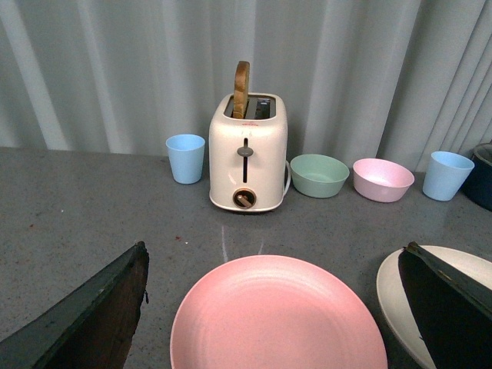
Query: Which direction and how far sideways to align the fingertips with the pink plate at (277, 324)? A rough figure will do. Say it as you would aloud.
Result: three centimetres to the right
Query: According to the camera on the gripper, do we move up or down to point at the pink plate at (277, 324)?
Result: down
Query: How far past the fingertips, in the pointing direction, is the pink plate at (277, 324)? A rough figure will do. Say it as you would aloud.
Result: sixteen centimetres
